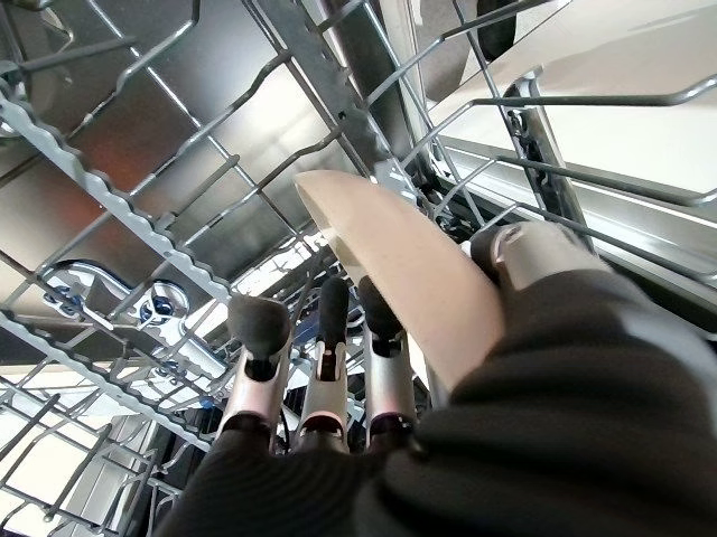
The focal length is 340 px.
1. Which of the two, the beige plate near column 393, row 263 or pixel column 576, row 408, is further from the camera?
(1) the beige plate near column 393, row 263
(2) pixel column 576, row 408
(1) the beige plate near column 393, row 263
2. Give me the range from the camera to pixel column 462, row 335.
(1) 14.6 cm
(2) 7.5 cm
(2) 7.5 cm
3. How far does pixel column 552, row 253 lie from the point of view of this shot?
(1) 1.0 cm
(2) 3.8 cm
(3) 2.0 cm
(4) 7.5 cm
(4) 7.5 cm
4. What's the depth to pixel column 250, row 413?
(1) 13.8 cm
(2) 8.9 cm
(2) 8.9 cm
